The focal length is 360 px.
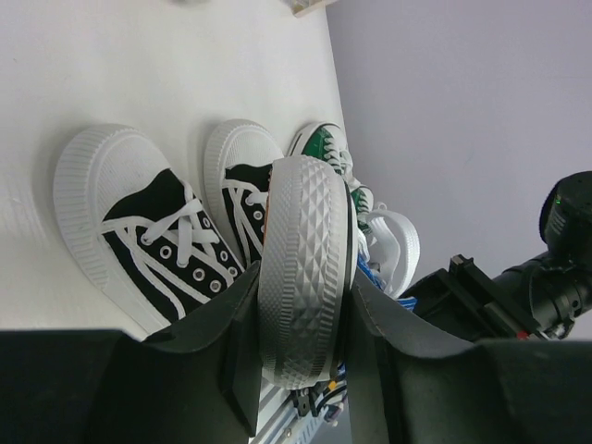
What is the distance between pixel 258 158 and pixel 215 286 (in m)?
0.15

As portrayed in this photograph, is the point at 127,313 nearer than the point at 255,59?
Yes

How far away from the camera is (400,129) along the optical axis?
28.35 inches

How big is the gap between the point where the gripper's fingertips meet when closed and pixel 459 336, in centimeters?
17.7

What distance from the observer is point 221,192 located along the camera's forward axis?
351mm

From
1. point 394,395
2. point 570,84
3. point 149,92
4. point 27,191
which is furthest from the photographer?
point 570,84

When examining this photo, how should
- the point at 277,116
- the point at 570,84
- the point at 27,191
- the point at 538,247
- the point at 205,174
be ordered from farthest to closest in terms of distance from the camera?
1. the point at 538,247
2. the point at 570,84
3. the point at 277,116
4. the point at 205,174
5. the point at 27,191

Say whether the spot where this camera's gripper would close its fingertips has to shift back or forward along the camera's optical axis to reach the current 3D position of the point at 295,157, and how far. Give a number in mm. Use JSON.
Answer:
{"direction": "back", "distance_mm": 20}

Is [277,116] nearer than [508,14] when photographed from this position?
Yes

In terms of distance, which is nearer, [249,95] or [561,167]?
[249,95]

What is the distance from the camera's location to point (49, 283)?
24.0 centimetres

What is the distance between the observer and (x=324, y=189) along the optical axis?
4.71 inches

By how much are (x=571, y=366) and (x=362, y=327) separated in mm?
62

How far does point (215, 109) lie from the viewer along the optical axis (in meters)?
0.39

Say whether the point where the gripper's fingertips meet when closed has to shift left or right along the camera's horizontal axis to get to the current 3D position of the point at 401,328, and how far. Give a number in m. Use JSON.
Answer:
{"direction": "right", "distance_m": 0.021}

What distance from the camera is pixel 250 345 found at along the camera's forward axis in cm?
10.8

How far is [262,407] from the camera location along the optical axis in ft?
1.40

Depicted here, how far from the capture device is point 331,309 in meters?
0.11

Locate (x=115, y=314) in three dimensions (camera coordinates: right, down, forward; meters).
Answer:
(-0.144, 0.071, 0.278)

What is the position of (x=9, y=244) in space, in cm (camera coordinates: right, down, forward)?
(-18.2, 1.4, 22.3)

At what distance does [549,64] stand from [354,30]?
348 millimetres

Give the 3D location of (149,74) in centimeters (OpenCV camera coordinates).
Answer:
(-13.6, -13.3, 32.3)

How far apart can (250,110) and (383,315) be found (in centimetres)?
40.5

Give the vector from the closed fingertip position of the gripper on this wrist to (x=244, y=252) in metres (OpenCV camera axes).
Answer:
(-0.055, 0.010, 0.198)

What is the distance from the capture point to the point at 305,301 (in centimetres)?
11.1

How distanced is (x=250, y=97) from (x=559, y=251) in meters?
0.36

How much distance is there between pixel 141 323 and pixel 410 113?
2.014 feet
